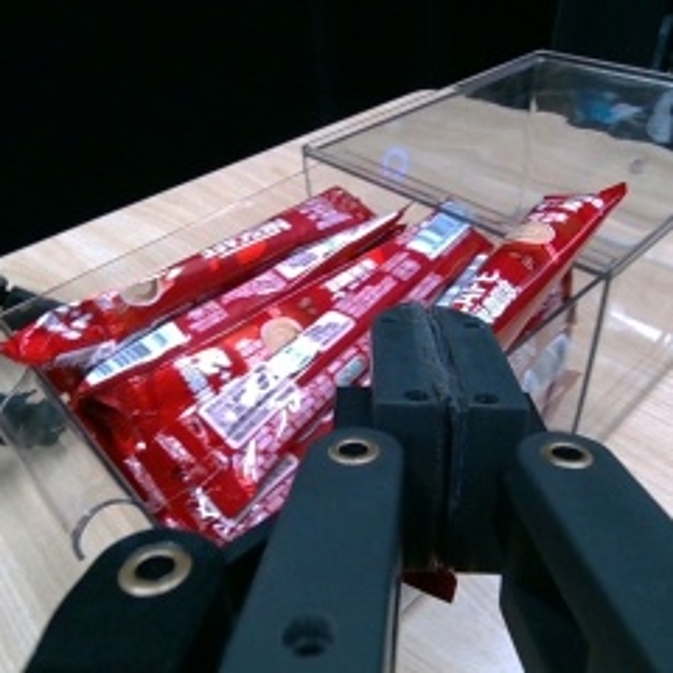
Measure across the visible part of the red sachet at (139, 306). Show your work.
Real size ≈ 14.6 cm
Edge pixels: (16, 361), (368, 207)
Apparent size = √((368 - 16)² + (361 - 207)²) = 384 px
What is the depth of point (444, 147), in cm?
34.6
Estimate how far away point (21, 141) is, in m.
0.875
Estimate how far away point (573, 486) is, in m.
0.067
